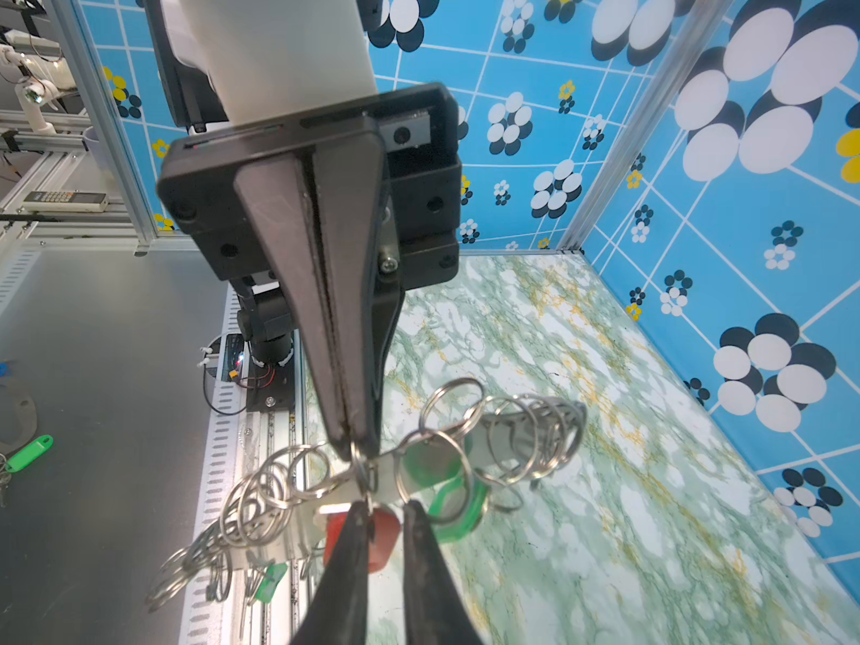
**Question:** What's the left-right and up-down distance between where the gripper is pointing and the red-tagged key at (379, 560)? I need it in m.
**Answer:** left: 0.001, down: 0.003

